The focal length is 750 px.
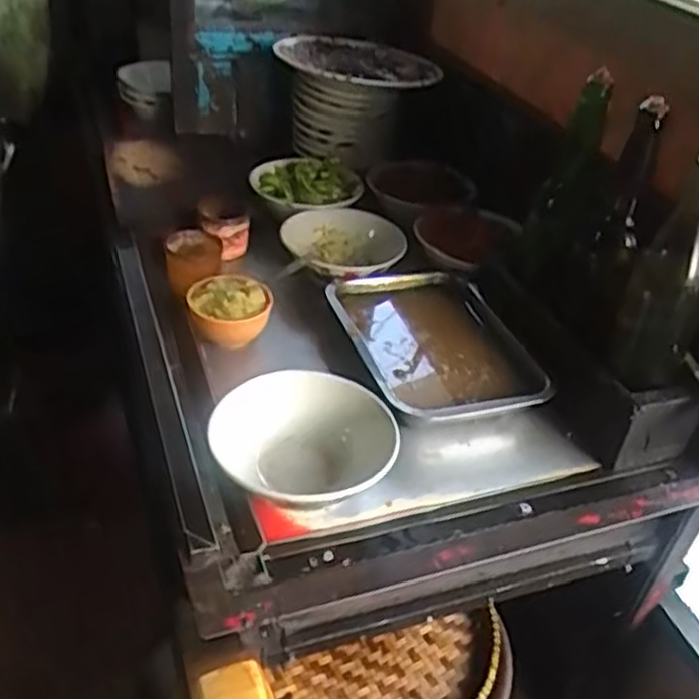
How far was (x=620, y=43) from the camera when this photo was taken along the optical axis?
35.57 inches

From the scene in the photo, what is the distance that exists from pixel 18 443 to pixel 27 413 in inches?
4.13

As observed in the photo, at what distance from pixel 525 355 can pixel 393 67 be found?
1.487 feet

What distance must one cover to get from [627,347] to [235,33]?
687 mm

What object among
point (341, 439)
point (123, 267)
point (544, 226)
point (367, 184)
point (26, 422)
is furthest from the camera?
point (26, 422)

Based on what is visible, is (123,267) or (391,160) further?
(391,160)

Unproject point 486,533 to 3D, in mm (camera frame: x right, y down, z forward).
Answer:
(116, 156, 633)

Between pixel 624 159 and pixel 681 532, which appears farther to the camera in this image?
pixel 681 532

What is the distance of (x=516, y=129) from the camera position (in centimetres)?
95.9

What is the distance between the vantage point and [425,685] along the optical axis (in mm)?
832

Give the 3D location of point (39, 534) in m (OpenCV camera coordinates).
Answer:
(-0.721, 0.431, 1.741)

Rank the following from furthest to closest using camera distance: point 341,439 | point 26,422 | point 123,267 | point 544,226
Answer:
point 26,422 → point 123,267 → point 544,226 → point 341,439

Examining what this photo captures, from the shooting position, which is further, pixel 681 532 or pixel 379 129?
pixel 379 129

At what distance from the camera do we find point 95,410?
173.2cm

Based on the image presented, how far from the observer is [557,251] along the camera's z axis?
2.526 ft

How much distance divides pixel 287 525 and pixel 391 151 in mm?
608

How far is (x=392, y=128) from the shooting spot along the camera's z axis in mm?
1034

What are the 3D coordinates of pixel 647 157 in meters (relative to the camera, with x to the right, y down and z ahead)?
(0.264, -0.171, 0.664)

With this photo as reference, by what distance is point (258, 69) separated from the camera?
1.027 m

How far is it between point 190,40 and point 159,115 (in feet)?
0.629

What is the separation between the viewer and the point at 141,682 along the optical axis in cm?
120.9

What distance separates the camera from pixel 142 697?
116.6 centimetres

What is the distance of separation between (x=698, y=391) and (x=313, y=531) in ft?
1.229
